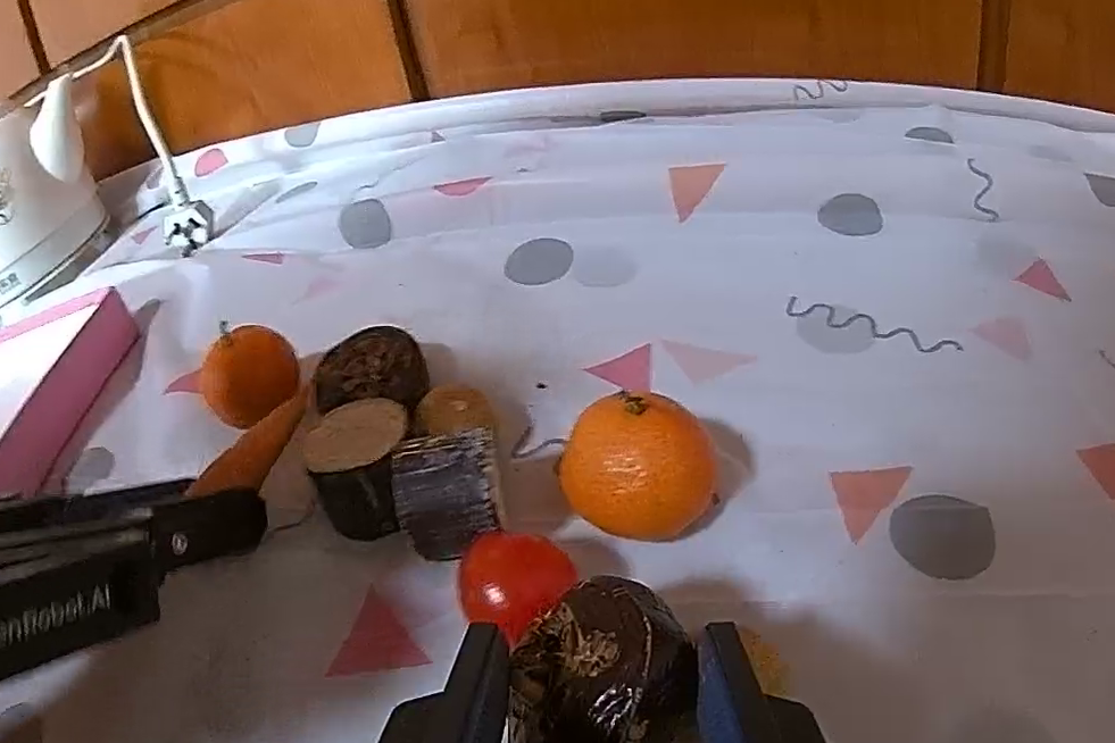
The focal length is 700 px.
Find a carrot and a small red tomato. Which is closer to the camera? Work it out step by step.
Carrot: at (246, 464), depth: about 19.1 cm
Small red tomato: at (510, 576), depth: about 15.4 cm
Depths: 15.4 < 19.1
Closer to the camera: small red tomato
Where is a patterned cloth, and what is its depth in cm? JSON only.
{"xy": [1111, 504], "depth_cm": 16.4}
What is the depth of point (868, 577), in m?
0.162
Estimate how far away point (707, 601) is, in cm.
16.5
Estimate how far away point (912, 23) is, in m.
0.340
